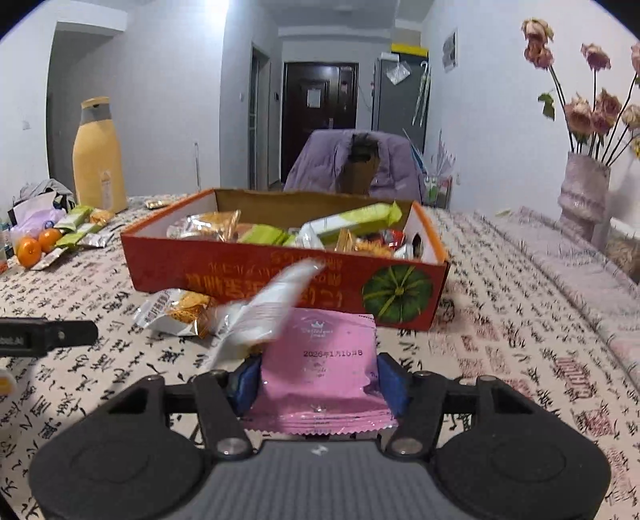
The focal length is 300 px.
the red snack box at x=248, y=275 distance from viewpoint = 25.8 centimeters
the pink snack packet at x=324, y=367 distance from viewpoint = 12.9 centimeters
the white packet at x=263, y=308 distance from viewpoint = 13.2 centimeters
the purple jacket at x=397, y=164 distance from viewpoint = 113.2 centimeters
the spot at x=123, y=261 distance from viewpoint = 36.4 centimeters
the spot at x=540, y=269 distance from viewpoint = 40.2 centimeters
